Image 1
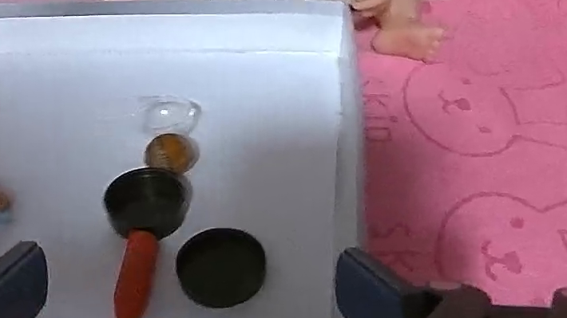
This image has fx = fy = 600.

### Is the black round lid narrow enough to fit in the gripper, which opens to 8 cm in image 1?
yep

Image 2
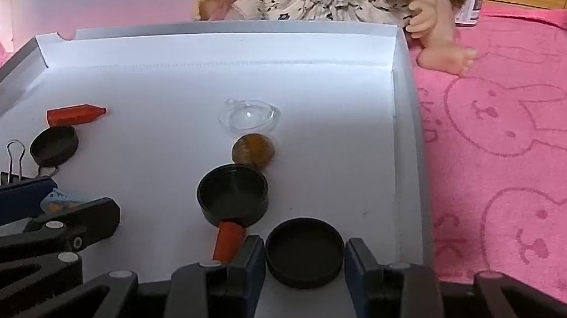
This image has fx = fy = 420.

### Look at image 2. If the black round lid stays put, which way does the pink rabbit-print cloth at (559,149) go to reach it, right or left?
left

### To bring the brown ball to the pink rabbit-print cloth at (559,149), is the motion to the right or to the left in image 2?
right

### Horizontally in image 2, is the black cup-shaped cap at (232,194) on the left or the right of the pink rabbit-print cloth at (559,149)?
left

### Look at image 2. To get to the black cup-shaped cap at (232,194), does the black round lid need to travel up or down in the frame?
up

